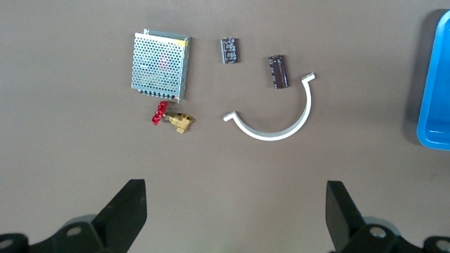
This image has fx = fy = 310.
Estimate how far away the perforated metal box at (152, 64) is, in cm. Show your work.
True span: about 10.7 cm
Edge pixels: (132, 62), (187, 68)
Apparent span = sqrt((187 - 132)^2 + (68 - 62)^2) = 55 px
Distance from the camera = focal length * true span / apparent span = 310 * 10.7 / 55 = 60.3 cm
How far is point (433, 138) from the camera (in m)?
0.581
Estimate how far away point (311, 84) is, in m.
0.606
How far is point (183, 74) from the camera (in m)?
0.604
